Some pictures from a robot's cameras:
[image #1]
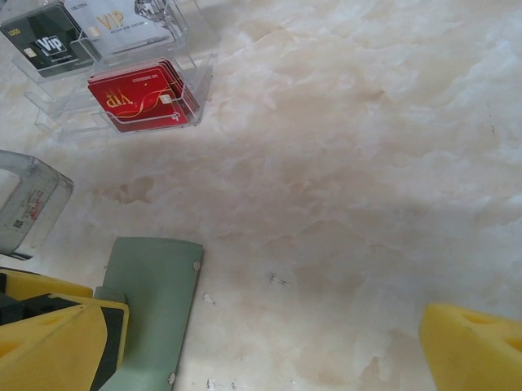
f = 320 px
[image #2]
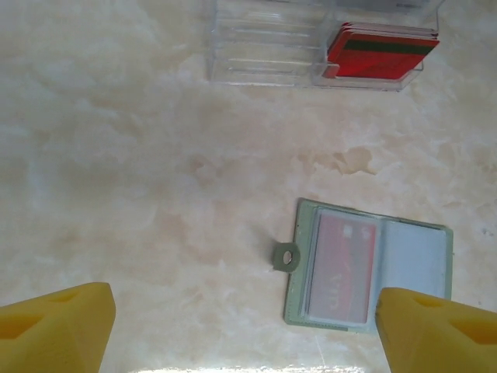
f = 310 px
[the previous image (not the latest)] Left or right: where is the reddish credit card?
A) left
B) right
A) left
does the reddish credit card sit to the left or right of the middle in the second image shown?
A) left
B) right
B) right
